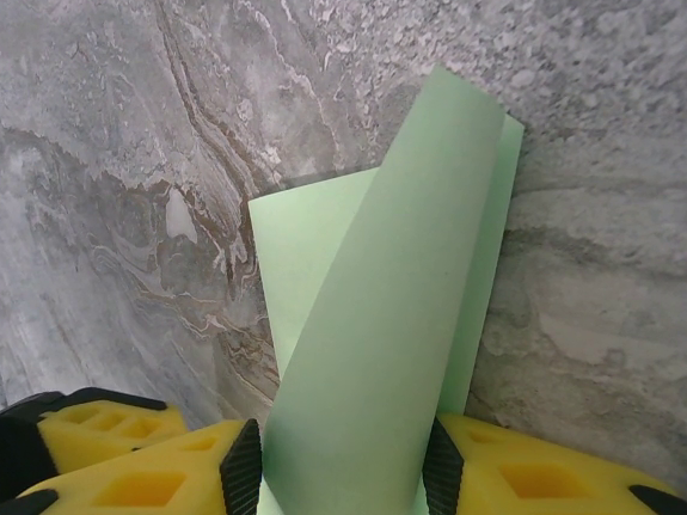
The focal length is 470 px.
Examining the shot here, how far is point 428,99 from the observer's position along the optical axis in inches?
3.05

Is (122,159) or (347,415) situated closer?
(347,415)

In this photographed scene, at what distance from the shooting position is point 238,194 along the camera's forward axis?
0.130 metres

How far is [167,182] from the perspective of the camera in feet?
0.519

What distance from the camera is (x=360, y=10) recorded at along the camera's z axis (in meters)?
0.090

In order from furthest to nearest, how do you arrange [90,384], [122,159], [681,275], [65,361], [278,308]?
[65,361] → [90,384] → [122,159] → [278,308] → [681,275]

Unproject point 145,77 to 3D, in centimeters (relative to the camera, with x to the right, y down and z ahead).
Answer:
(-6.7, -6.1, 15.6)

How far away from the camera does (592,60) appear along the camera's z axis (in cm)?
6.4

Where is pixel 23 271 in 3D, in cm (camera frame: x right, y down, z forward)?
(-25.2, 1.1, 36.1)

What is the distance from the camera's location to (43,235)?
0.965 feet

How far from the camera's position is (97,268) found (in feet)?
0.753

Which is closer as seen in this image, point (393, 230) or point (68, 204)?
point (393, 230)

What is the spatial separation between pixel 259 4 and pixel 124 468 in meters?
0.101

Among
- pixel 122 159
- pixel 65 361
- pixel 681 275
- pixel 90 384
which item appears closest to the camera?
pixel 681 275

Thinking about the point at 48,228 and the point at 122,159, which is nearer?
the point at 122,159

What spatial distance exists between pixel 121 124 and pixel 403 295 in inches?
5.93

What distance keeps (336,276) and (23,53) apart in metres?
0.270

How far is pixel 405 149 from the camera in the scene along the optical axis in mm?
77

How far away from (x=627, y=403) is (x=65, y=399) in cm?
16.6

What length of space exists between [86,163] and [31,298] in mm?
203

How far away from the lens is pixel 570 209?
70 mm

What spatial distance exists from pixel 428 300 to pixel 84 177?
202 millimetres

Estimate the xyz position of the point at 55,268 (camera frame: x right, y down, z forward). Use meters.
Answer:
(-0.181, 0.007, 0.288)
